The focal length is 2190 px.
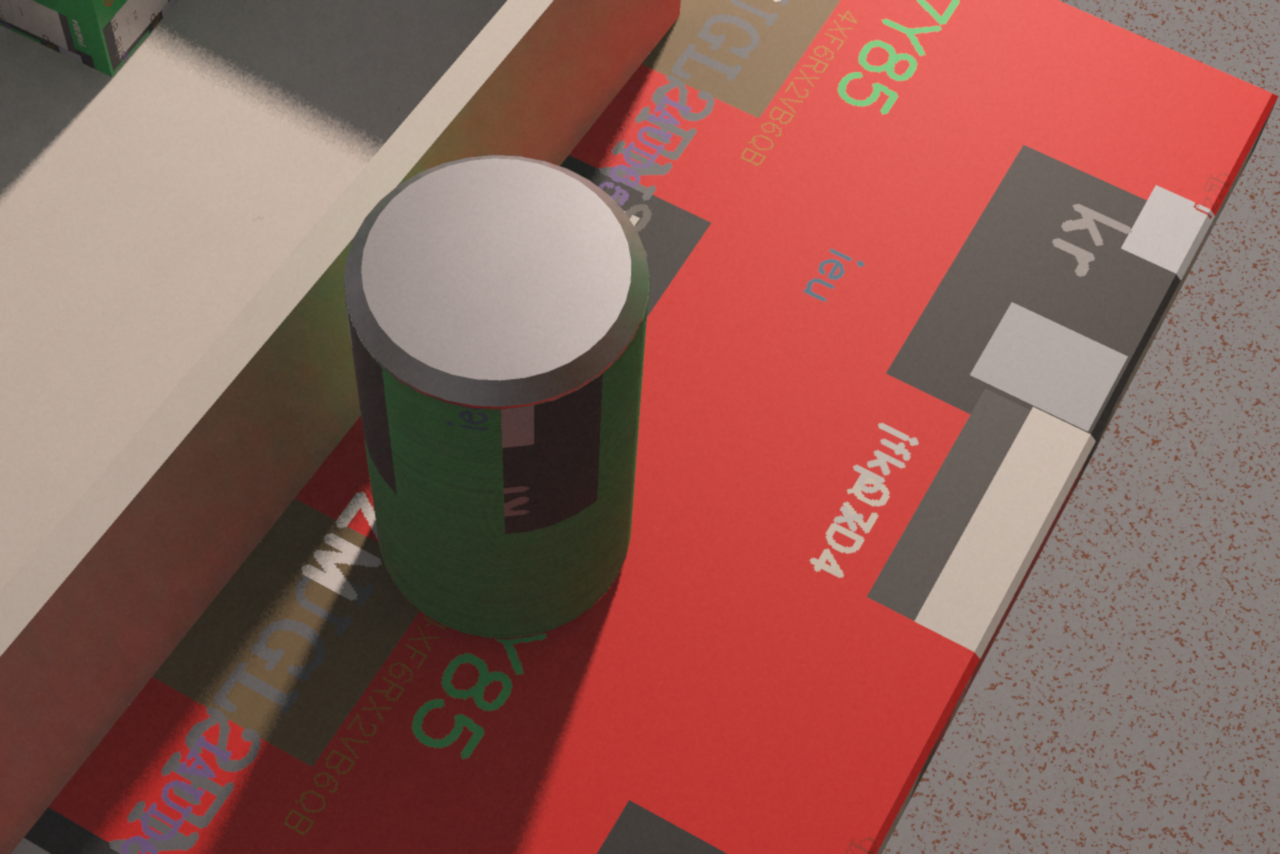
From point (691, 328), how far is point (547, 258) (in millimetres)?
143

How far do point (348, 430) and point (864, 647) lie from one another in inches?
5.89

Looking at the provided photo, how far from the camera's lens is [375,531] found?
0.575 m

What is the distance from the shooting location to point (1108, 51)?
669 mm

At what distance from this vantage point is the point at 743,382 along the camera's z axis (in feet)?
1.978

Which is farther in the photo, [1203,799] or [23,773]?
[1203,799]

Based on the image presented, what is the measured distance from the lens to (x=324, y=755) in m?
0.543

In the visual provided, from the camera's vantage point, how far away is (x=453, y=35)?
0.658 m

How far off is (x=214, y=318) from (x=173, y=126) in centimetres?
6.9

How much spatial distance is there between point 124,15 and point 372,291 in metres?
0.212

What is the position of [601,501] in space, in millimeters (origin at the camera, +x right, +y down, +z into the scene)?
(-9, 18, 515)

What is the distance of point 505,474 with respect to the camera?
0.483m

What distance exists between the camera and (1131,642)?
133.9 centimetres

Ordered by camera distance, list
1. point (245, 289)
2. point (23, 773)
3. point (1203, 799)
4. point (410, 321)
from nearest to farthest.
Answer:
point (410, 321) → point (23, 773) → point (245, 289) → point (1203, 799)

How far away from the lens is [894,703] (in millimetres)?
556

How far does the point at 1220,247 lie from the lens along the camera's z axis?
1494mm

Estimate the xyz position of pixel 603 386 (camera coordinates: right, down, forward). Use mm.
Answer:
(-8, -9, 470)

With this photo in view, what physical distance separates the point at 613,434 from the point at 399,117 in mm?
186

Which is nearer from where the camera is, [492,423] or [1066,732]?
[492,423]

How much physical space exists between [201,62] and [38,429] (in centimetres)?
13.1

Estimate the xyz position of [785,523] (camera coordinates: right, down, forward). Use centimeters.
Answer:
(3.9, 2.6, 58.1)

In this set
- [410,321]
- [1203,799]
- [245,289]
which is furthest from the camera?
[1203,799]

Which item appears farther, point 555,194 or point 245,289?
point 245,289
